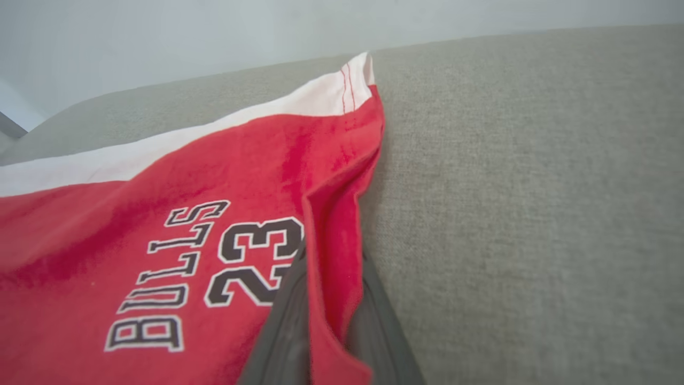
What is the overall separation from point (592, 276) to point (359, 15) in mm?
420

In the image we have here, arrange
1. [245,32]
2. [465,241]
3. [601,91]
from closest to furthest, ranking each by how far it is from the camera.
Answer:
[465,241] < [601,91] < [245,32]

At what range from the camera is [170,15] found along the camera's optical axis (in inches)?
16.89

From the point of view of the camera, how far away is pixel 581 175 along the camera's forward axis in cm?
8.5

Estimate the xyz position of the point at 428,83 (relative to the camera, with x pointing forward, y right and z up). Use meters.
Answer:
(0.143, 0.047, 0.070)

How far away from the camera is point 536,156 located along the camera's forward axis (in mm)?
94

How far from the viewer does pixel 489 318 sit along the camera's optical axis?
0.228 ft

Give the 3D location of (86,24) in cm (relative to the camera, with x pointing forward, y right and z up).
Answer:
(47.4, -49.9, 36.4)

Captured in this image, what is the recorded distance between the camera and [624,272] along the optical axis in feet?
0.218

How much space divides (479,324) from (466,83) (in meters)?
0.118

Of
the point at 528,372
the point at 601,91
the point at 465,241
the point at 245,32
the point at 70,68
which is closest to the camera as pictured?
the point at 528,372

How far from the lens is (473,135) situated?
4.27 inches

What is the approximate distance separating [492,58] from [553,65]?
0.030 meters

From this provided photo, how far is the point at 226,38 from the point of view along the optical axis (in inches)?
17.29

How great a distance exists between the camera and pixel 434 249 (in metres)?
0.084

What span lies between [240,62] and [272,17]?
4.22 inches

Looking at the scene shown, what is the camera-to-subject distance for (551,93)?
0.112m

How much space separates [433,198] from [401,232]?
1.8cm

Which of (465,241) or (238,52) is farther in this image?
(238,52)

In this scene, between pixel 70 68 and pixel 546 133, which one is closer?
pixel 546 133

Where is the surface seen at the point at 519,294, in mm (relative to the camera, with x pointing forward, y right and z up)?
(71, 48, -23)
